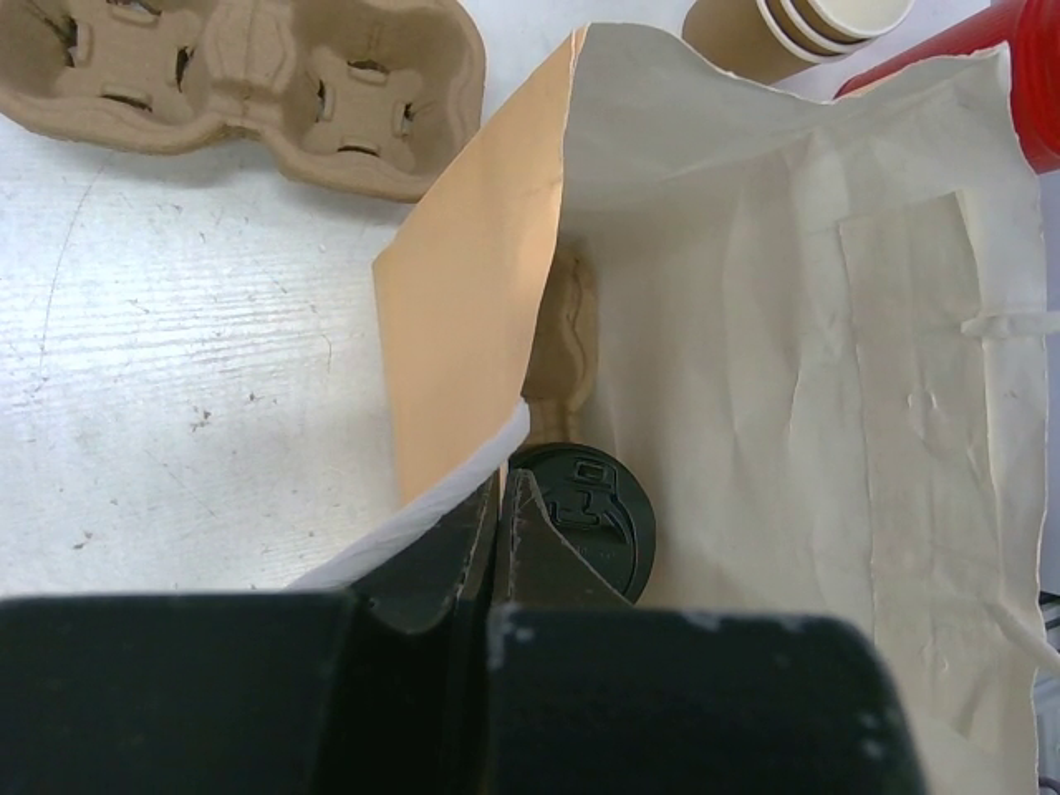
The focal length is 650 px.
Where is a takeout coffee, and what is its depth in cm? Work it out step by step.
Pixel: (583, 519)
Edge pixels: (542, 445), (652, 565)
Size in pixels = √((652 − 542)² + (565 − 445)²) = 163 px
Physical size ≈ 7.5 cm
Distance = focal length × physical size ÷ size in pixels = 650 × 7.5 ÷ 163 = 29.9 cm
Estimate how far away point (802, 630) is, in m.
0.032
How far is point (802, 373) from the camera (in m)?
0.220
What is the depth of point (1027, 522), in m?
0.157
